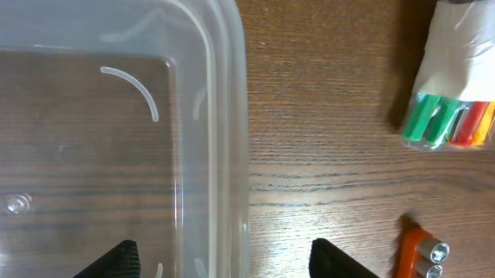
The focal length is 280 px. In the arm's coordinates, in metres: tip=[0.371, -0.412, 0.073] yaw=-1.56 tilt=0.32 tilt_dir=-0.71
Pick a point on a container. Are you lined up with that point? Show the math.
Container: pixel (98, 85)
Going straight down, the gripper lands at: (197, 182)
Gap right in the picture ≈ -0.052 m
Gap up in the picture ≈ 0.057 m
Picture right, in the arm's axes = (cos(yaw), sin(yaw)) = (cos(-1.56), sin(-1.56)) = (0.011, -1.000)
Picture up, in the arm's axes = (-sin(yaw), cos(yaw)) = (1.000, 0.011)
Move = gap right × picture right + gap up × picture up = -0.052 × (0.011, -1.000) + 0.057 × (1.000, 0.011) = (0.056, 0.053) m
New position = tip + move = (0.371, -0.412) + (0.056, 0.053) = (0.427, -0.359) m
Distance to move = √(0.056² + 0.053²) = 0.077 m
Lined up (within 0.02 m)? 0.077 ≥ 0.02, so no
